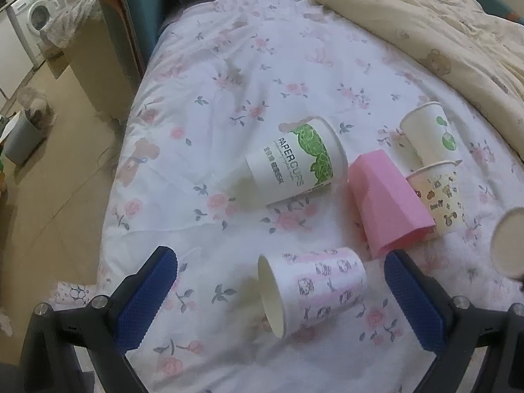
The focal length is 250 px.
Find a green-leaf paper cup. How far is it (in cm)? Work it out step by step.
Location: (298, 167)
Edges: (253, 178), (341, 144)
Size in pixels = √((341 - 253)² + (178 - 144)²) = 94 px
Physical size ≈ 8.2 cm
Depth = focal length · physical size / size in pixels = 250 · 8.2 / 94 = 21.8 cm
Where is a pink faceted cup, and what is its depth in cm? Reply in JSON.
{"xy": [386, 203], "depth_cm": 20.1}
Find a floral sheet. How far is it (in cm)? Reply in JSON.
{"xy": [219, 91], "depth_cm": 32.0}
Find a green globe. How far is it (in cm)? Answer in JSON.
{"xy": [449, 141], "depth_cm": 24.6}
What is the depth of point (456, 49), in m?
0.349
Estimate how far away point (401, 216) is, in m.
0.186
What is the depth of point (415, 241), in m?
0.215
